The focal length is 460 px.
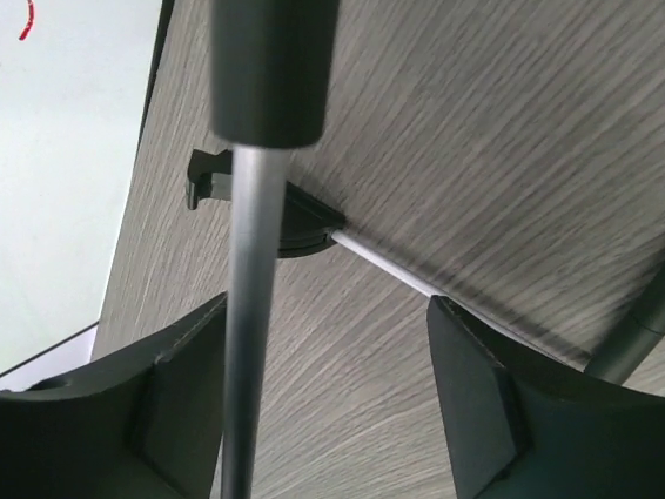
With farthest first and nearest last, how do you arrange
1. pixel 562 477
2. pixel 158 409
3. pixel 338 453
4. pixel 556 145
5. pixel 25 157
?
pixel 338 453 > pixel 25 157 > pixel 556 145 > pixel 158 409 > pixel 562 477

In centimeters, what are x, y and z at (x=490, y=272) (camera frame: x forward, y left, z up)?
(15.5, -5.4, -0.8)

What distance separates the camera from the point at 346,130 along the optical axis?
6.72 inches

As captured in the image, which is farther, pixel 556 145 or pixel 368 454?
pixel 368 454

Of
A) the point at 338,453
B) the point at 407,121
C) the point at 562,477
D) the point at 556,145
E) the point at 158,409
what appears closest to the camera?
the point at 562,477

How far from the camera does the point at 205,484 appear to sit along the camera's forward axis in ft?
0.375

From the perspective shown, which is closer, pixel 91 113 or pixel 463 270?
pixel 463 270

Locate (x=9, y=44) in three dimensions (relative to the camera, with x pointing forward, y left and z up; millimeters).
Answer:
(171, 119, 76)

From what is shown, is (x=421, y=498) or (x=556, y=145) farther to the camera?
(x=421, y=498)

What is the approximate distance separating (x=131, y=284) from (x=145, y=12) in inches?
8.21

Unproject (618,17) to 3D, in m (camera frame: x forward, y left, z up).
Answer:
(0.108, -0.069, 0.056)

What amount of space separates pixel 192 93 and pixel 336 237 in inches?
3.98

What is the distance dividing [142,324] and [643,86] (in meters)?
0.351

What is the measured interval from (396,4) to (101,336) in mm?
409

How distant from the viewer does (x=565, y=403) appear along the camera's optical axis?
0.203 ft

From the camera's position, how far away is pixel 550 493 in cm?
6.6

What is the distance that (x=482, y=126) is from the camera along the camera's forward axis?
13.8cm

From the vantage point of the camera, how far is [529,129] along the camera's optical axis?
0.428ft

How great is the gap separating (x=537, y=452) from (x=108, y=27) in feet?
0.709

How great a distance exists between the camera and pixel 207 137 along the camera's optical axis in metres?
0.225

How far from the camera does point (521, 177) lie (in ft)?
0.449

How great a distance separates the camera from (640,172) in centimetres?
11.7

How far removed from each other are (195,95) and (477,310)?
160 millimetres
